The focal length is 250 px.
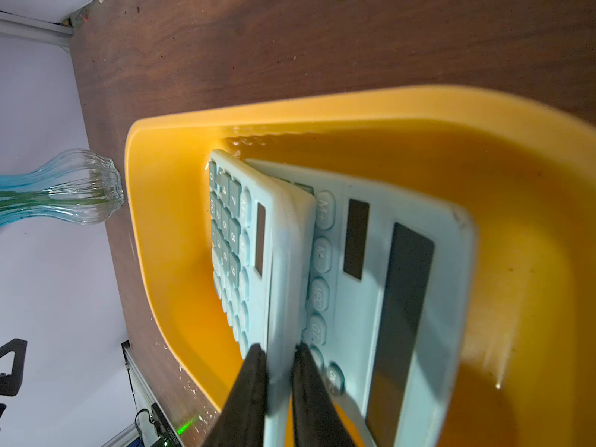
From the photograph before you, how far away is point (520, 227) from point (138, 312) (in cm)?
62.3

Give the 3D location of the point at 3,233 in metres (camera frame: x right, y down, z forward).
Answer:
(-0.580, 0.020, 0.438)

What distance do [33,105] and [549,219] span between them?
692 mm

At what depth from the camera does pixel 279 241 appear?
0.258 ft

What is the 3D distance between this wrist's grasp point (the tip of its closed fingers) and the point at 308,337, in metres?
0.047

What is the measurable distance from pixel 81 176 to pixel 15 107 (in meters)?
0.228

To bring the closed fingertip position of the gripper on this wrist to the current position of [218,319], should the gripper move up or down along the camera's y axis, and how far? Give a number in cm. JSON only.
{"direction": "down", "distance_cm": 2.6}

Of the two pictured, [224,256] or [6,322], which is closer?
[224,256]

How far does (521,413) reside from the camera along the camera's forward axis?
0.108 meters

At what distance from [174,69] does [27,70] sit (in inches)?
17.21

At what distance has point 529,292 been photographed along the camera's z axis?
9.9cm

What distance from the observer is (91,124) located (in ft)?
1.385

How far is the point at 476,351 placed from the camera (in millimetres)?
114

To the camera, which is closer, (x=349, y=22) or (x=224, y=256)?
(x=349, y=22)

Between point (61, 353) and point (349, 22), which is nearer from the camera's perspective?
point (349, 22)

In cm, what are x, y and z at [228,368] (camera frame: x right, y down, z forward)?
(-5.0, 9.6, 17.5)

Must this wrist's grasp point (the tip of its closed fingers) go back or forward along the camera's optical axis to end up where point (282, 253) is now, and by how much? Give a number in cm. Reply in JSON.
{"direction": "back", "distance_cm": 1.7}

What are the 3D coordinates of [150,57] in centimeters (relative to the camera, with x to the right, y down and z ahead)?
(-14.5, -15.2, 23.1)

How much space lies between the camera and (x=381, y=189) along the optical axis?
9.5 cm

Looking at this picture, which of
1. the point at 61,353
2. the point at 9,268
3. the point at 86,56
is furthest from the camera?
the point at 61,353

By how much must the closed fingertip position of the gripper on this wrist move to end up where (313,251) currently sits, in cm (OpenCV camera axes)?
(1.6, -3.6, 2.9)

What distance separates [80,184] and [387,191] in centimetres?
44.3

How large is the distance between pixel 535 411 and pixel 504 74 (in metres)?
0.116

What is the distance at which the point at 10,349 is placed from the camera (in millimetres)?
284

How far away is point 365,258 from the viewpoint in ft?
0.345

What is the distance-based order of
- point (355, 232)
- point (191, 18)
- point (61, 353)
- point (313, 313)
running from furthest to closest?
point (61, 353), point (191, 18), point (313, 313), point (355, 232)

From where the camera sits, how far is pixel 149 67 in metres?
0.236
